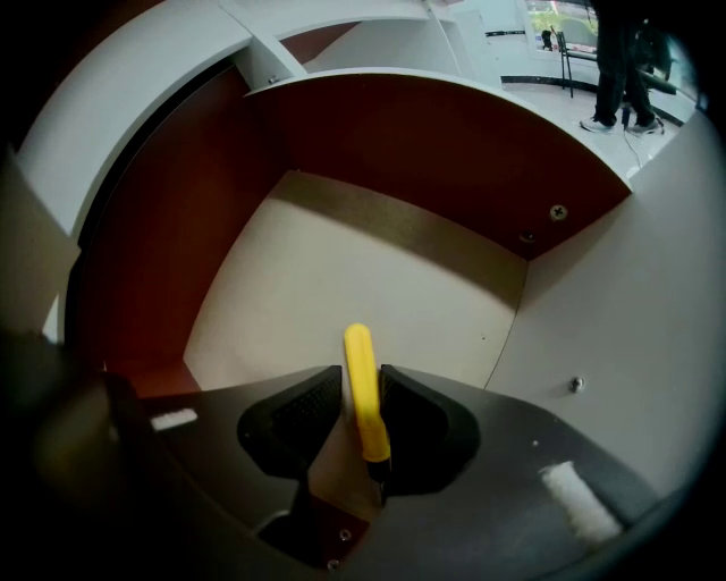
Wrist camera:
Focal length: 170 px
Query: What's the distance to the pale drawer floor at [342, 262] from the camera position (millimeters)? Number only.
Result: 147
Query: Camera-to-point at [340, 163] range (millimeters)? Number only.
Result: 144
Query: checking depth order, the point at [395, 289] or the point at [251, 199] nearer the camera?
Result: point at [395, 289]
Query: Let me know how far beyond the point at [427, 319] the point at [315, 212] sits along the viewing direction. (Unit: millimeters) Number only.
Result: 33
Query: Where along the depth axis is the point at [430, 230], counting from the camera (millimeters)? Number only.
Result: 142
Query: Are the camera and the point at [217, 344] separated by more than 80 mm?
Result: Yes
Query: Checking: how far is the point at [395, 289] from the pale drawer floor at [342, 262] (millimeters)? Number only.
Result: 51
